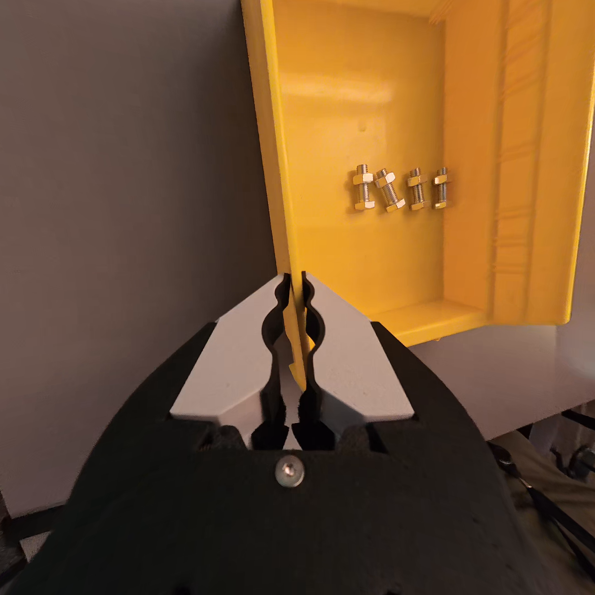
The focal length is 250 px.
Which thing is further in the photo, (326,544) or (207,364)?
(207,364)

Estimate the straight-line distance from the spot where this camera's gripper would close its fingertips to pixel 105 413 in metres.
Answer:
0.192

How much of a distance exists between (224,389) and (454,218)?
27.5cm

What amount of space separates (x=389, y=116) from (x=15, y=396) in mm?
372

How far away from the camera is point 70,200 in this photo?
0.560 feet

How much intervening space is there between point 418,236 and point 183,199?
22.1 centimetres

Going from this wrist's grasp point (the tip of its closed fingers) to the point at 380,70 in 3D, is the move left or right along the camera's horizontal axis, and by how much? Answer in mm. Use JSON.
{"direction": "right", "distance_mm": 72}

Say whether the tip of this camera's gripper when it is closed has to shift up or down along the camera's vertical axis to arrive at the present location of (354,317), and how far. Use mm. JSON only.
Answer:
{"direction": "down", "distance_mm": 22}

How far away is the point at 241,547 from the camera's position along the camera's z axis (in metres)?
0.041

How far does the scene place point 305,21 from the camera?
19.2 cm

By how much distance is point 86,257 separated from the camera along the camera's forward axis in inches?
7.03

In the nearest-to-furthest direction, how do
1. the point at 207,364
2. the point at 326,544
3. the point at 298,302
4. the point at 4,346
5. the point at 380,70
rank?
the point at 326,544
the point at 207,364
the point at 298,302
the point at 4,346
the point at 380,70

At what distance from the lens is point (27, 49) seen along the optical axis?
153 mm

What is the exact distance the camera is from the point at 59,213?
0.558 feet

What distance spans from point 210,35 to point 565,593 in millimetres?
625

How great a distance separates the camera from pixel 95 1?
158 millimetres

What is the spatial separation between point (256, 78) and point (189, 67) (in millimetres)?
69

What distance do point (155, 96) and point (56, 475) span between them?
29.5cm

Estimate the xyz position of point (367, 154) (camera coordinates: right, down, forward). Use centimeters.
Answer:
(6.3, -12.9, 22.5)

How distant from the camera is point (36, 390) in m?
0.183

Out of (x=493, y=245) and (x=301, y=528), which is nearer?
(x=301, y=528)

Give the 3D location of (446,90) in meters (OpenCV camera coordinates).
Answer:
(0.141, -0.196, 0.236)

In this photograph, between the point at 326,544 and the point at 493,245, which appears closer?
the point at 326,544

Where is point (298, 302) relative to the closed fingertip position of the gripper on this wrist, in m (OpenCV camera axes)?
(0.001, 0.017, -0.023)

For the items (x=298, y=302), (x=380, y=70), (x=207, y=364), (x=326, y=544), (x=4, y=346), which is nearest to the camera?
(x=326, y=544)

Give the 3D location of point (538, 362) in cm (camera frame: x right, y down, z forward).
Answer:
(34.4, 9.3, 35.6)

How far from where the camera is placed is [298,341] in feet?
0.474
